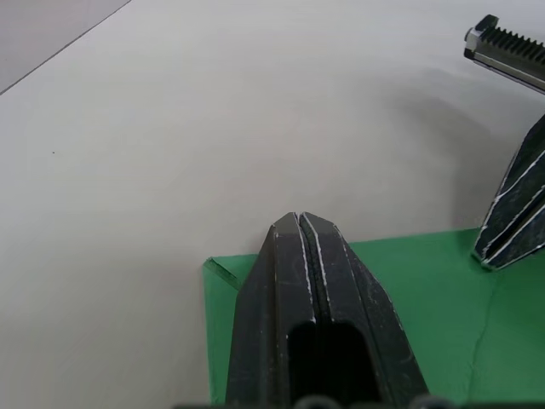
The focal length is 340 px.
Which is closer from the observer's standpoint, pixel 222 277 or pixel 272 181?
pixel 222 277

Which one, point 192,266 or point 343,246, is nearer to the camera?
point 343,246

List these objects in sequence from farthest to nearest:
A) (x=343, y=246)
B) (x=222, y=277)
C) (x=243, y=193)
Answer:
(x=243, y=193) → (x=222, y=277) → (x=343, y=246)

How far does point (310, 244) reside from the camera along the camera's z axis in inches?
2.93

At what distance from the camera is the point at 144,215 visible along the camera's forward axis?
0.115m

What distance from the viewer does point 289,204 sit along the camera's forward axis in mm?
119

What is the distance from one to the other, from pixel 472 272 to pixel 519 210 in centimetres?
2.2

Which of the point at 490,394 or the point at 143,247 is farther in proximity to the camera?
the point at 143,247

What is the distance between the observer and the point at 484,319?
0.286 feet

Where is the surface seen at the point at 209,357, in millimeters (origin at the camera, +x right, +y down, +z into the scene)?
(-17, 40, 87)

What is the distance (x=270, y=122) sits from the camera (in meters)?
0.147

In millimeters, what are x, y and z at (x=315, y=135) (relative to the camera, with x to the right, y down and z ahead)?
(18, -29, 142)

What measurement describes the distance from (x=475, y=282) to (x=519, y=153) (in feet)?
0.131

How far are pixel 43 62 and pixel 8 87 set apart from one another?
0.024 meters

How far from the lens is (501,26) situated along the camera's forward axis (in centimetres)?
21.8

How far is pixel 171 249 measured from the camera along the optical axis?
107 mm

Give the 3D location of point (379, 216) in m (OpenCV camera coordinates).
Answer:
(0.037, 0.004, 0.115)

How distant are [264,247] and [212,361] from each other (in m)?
0.035

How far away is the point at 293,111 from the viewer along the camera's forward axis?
0.152 metres

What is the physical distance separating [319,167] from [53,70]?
0.152m

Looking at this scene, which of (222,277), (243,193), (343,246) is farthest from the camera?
(243,193)

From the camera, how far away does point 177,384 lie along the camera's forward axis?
0.275 ft

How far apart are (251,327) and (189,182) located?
0.077 metres
